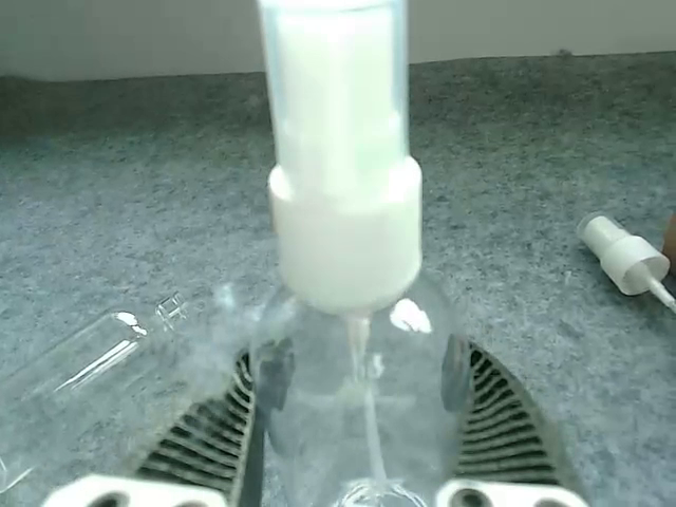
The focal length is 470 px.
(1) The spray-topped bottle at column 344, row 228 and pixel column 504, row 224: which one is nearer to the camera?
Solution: spray-topped bottle at column 344, row 228
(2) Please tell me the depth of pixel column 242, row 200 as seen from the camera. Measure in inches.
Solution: 13.3
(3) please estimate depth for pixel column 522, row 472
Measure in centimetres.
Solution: 8.3
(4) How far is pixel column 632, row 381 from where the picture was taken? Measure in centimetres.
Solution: 19.3
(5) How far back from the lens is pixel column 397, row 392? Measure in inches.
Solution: 3.8
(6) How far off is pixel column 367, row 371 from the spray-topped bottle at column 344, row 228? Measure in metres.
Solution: 0.032
